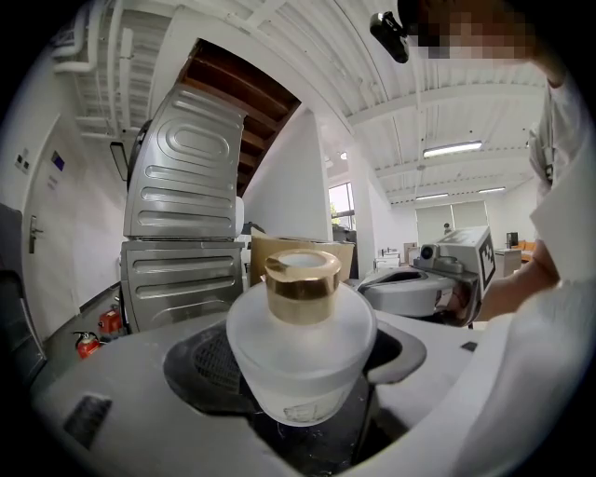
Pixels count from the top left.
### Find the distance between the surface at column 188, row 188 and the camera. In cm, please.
Roughly 49.1 centimeters

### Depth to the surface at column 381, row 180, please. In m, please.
Roughly 3.430 meters

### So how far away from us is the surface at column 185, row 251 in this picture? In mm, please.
Roughly 474 millimeters

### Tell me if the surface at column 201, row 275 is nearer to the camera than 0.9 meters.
Yep

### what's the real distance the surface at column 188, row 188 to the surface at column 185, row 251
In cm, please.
Roughly 26.5 centimeters

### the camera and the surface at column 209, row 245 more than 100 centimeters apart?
Nope

